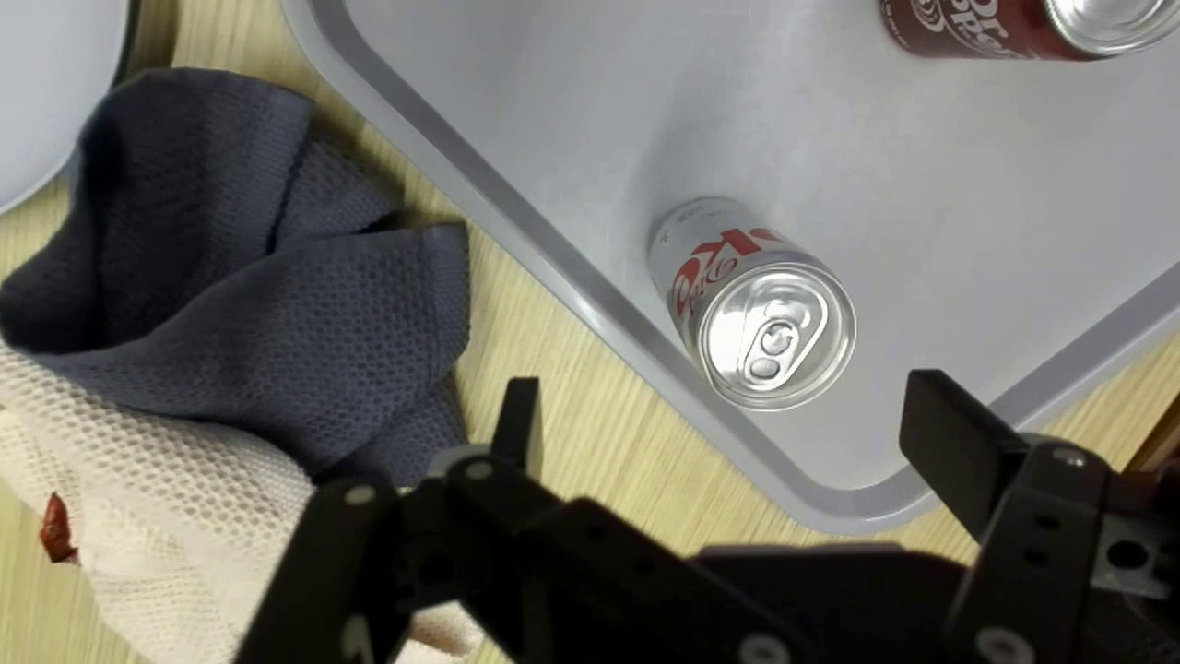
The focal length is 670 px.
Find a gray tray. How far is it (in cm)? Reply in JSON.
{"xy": [969, 178], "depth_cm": 31.6}
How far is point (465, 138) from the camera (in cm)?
29.4
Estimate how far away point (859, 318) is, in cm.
33.9
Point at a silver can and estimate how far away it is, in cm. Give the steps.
Location: (760, 305)
Edge pixels: (687, 347), (809, 255)
Size in the image = √((809 - 687)² + (347 - 255)²) = 153 px
Physical size ≈ 5.0 cm
Distance from the camera = focal length × physical size / size in the image = 670 × 5.0 / 153 = 21.9 cm
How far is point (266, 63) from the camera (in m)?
0.281
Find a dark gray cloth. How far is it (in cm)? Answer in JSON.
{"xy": [223, 298], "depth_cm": 25.8}
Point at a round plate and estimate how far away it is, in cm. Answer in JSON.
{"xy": [63, 35], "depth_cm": 26.5}
